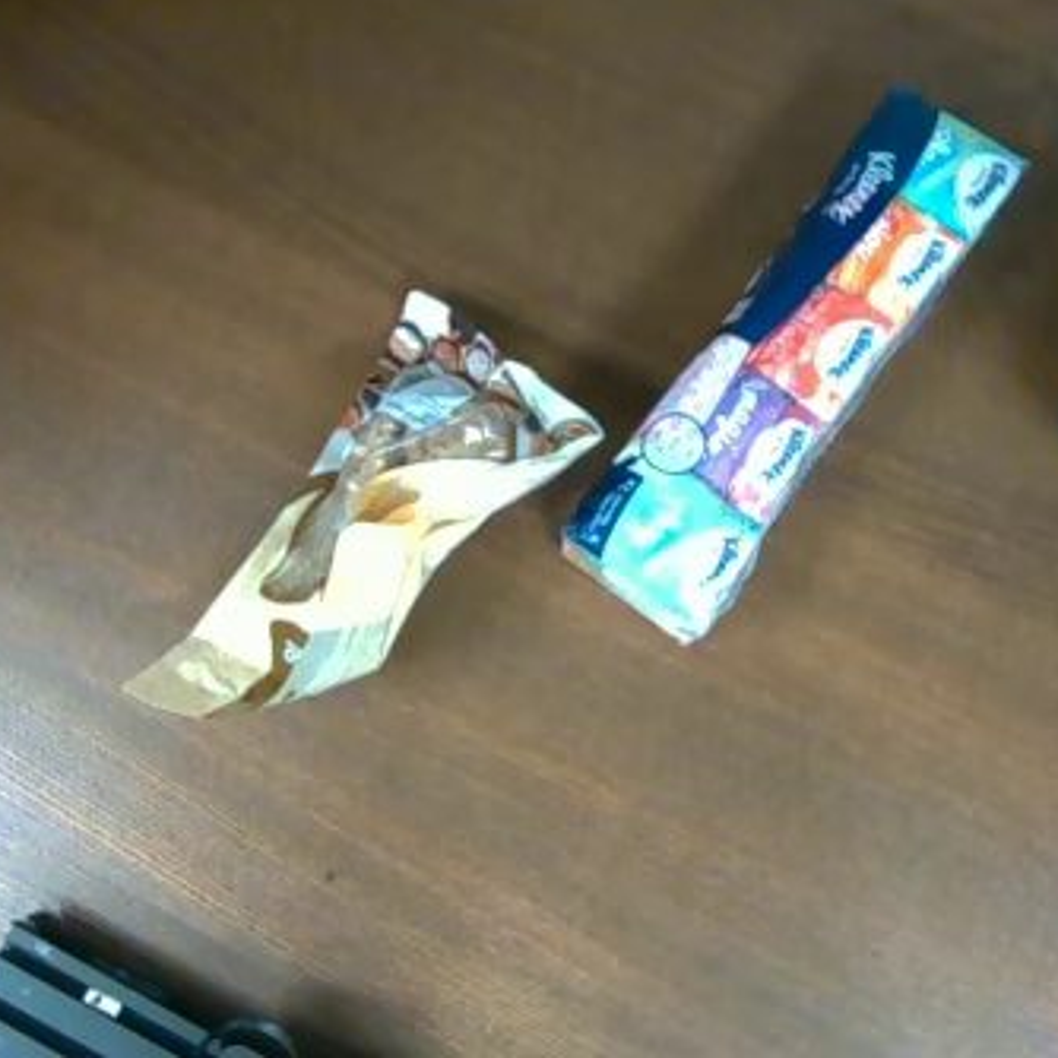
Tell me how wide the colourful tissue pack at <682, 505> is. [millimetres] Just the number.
65
